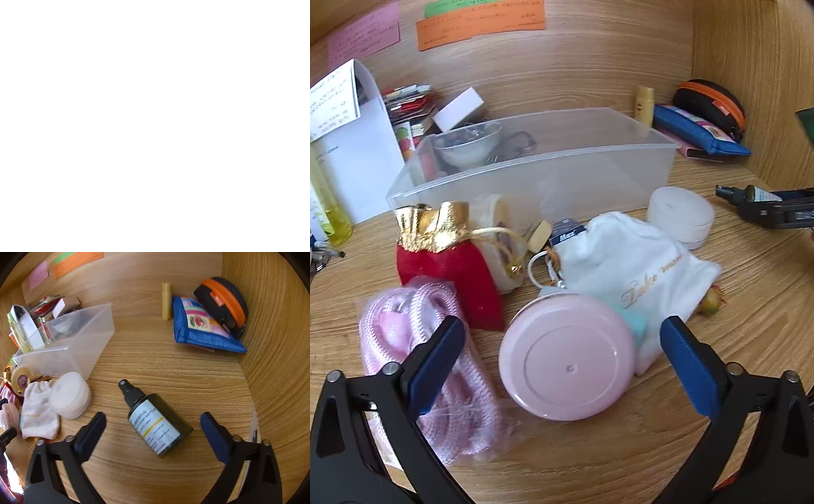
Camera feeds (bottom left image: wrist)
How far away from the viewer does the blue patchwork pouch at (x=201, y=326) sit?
152 millimeters
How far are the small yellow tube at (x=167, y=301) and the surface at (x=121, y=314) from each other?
151 millimeters
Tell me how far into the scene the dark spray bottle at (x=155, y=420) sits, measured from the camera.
94 millimeters
